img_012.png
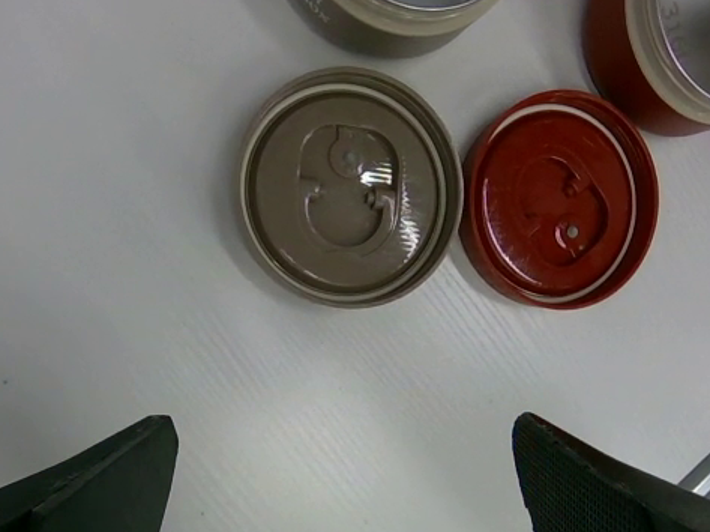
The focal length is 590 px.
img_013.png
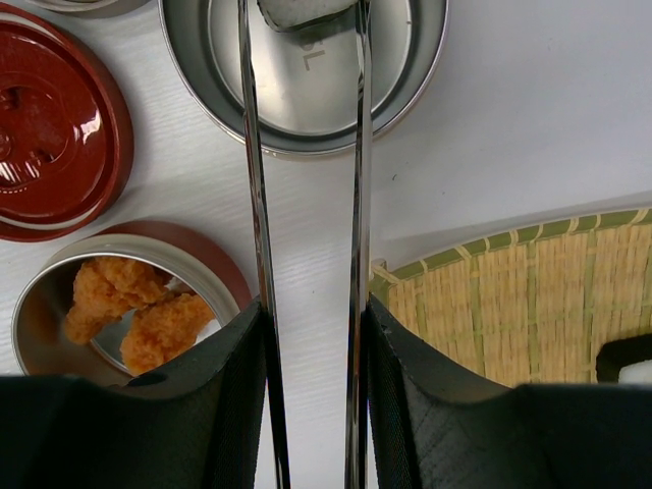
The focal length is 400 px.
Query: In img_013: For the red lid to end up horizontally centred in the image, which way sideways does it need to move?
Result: right
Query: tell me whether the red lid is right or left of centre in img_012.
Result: right
